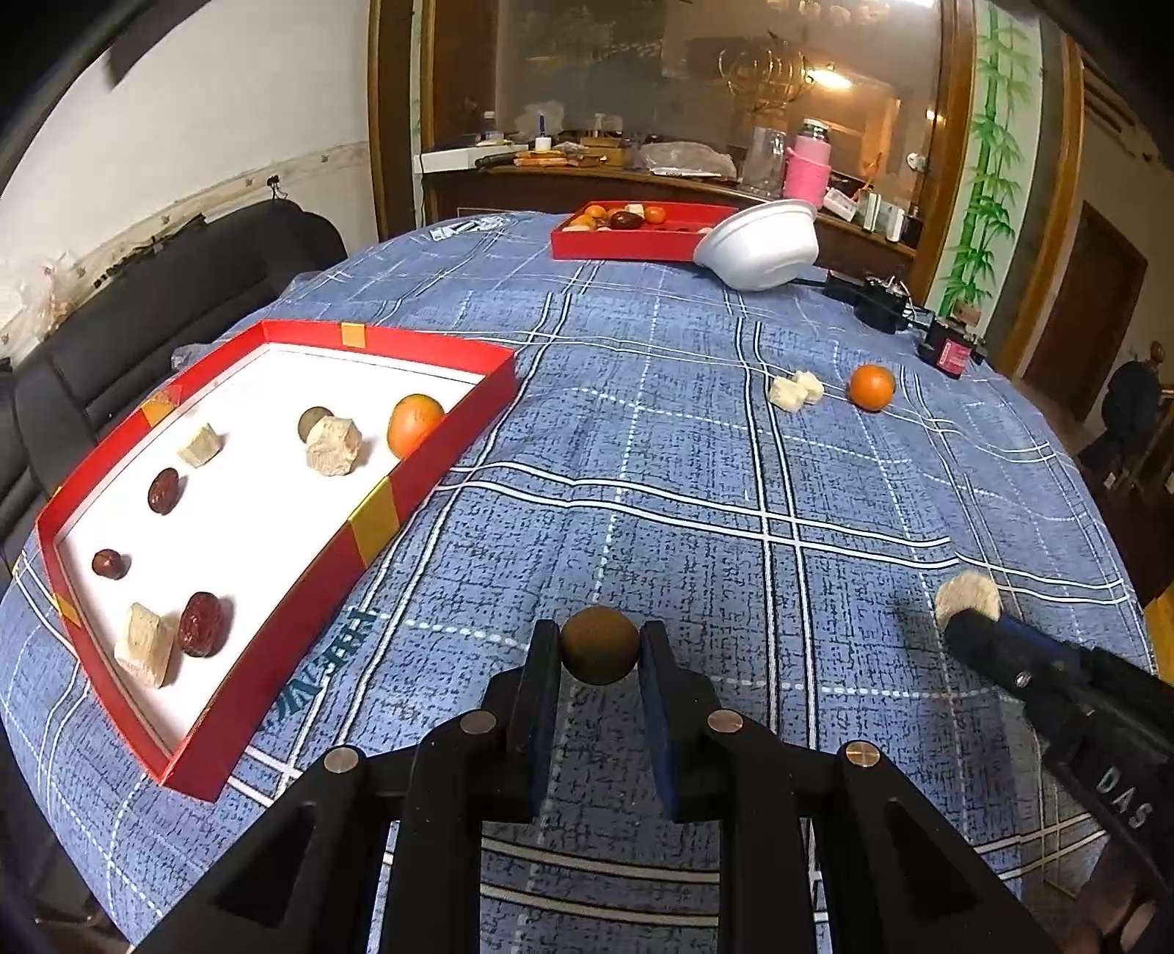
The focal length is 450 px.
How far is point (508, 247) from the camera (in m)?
0.48
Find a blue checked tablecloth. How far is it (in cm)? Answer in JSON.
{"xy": [660, 456], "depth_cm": 22.2}
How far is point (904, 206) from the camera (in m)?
0.51
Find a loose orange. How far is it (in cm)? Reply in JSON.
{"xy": [871, 386], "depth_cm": 26.2}
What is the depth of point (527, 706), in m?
0.09
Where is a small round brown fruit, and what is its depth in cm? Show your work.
Position in the image: (599, 644)
Opposite edges: (600, 605), (600, 685)
Span in the image = 685 − 605 = 80 px
Physical span ≈ 2.1 cm
Distance = focal length × physical span ÷ span in the image = 450 × 2.1 ÷ 80 = 11.8 cm
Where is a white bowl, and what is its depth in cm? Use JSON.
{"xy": [759, 245], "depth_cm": 34.5}
